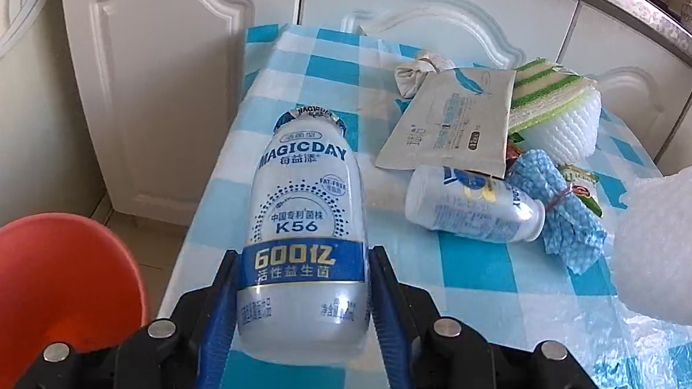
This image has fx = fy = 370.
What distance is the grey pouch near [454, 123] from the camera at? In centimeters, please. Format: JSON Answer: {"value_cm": 26.8}
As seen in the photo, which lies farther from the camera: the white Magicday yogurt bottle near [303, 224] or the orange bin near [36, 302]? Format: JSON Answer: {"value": "orange bin"}
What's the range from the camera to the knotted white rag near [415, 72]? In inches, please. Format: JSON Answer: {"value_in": 13.6}
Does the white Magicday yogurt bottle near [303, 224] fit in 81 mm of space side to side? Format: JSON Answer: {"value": true}
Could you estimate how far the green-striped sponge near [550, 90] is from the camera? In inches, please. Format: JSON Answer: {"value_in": 10.3}
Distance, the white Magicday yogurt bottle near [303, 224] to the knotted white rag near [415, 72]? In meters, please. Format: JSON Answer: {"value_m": 0.287}
